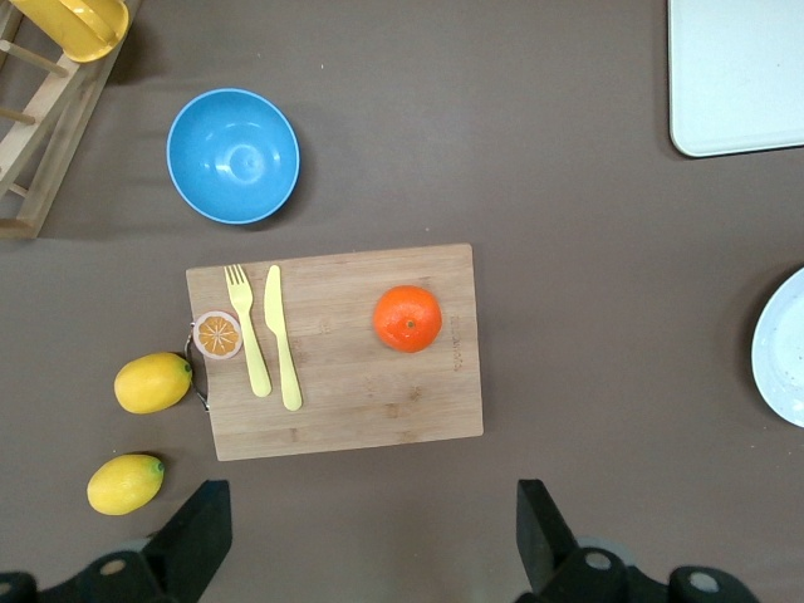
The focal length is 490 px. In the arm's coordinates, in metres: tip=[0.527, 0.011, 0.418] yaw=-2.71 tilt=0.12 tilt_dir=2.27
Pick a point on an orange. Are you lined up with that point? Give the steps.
Orange: at (408, 310)
Where the gripper would land: (385, 294)
Error right in the picture ~ 0.024 m
Error up in the picture ~ -0.014 m
Picture right, in the arm's axes = (cos(yaw), sin(yaw)) = (cos(-2.71), sin(-2.71)) = (-0.908, -0.418)
Picture up, in the arm's axes = (-sin(yaw), cos(yaw)) = (0.418, -0.908)
Move = error right * picture right + error up * picture up = 0.024 * (-0.908, -0.418) + (-0.014) * (0.418, -0.908) = (-0.028, 0.003) m
Target = tip + move = (0.527, 0.011) + (-0.028, 0.003) = (0.499, 0.014) m
Length of the move = sqrt((-0.028)**2 + 0.003**2) = 0.028 m
Lined up (within 0.02 m)? 0.028 >= 0.02, so no
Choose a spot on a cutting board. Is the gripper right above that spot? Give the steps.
Cutting board: at (369, 395)
Where the gripper would land: (385, 294)
Error right in the picture ~ -0.022 m
Error up in the picture ~ -0.127 m
Picture right, in the arm's axes = (cos(yaw), sin(yaw)) = (cos(-2.71), sin(-2.71)) = (-0.908, -0.418)
Picture up, in the arm's axes = (-sin(yaw), cos(yaw)) = (0.418, -0.908)
Move = error right * picture right + error up * picture up = -0.022 * (-0.908, -0.418) + (-0.127) * (0.418, -0.908) = (-0.033, 0.125) m
Target = tip + move = (0.527, 0.011) + (-0.033, 0.125) = (0.494, 0.136) m
Length of the move = sqrt((-0.033)**2 + 0.125**2) = 0.129 m
Lined up (within 0.02 m)? 0.129 >= 0.02, so no
